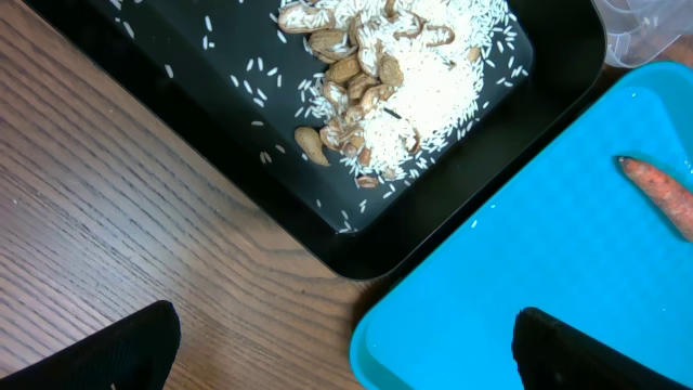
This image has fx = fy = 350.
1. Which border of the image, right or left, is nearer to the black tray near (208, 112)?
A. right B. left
B
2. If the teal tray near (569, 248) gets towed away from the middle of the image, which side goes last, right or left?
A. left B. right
A
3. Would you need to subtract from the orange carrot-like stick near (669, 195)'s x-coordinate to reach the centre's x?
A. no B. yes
B
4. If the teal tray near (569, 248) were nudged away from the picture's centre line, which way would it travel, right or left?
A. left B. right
B
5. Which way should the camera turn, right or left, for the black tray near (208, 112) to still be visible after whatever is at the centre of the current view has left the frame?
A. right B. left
B
